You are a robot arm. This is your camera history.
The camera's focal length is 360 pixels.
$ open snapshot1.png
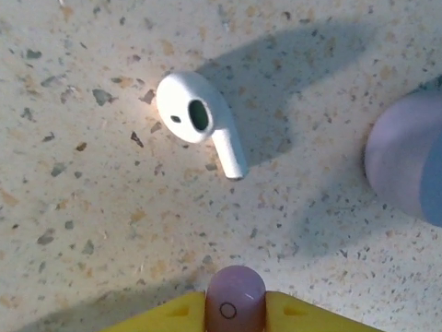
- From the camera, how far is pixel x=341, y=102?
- It's 0.106 metres away.
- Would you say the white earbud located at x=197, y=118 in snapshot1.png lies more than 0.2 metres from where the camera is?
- nope
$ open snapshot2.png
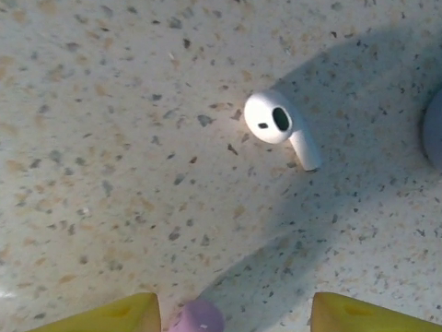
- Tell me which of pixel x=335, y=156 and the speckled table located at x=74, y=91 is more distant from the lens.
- Pixel x=335, y=156.
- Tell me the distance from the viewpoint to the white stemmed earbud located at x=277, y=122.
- I'd estimate 0.094 metres.
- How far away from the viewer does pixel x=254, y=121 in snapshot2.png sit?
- That's 0.100 metres.
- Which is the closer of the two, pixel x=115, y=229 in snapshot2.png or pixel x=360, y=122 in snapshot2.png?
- Pixel x=115, y=229 in snapshot2.png is closer to the camera.
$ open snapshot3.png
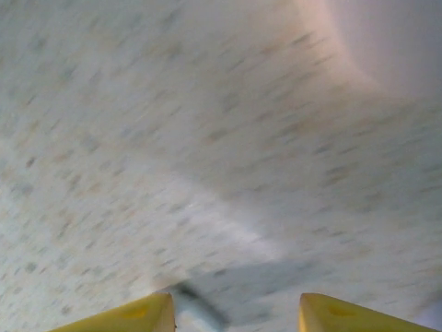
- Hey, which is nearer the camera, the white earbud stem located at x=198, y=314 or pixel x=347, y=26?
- Should be pixel x=347, y=26.
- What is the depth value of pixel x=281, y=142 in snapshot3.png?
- 0.111 metres or so.
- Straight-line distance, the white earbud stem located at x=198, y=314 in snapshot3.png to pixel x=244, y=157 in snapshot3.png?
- They're about 0.069 metres apart.
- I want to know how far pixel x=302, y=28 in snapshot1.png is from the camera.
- It's 0.093 metres away.
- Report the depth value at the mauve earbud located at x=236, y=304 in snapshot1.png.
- 0.082 metres, roughly.
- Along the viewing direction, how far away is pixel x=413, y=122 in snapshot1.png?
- Roughly 0.099 metres from the viewpoint.
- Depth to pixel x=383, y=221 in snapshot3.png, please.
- Pixel x=383, y=221 in snapshot3.png sits about 0.113 metres away.
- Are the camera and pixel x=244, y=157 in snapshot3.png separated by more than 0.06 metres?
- yep
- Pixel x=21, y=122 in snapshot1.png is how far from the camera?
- Its depth is about 0.073 metres.
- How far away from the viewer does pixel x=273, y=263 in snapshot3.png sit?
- Looks like 0.127 metres.
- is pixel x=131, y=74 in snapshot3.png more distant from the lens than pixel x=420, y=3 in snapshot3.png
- yep
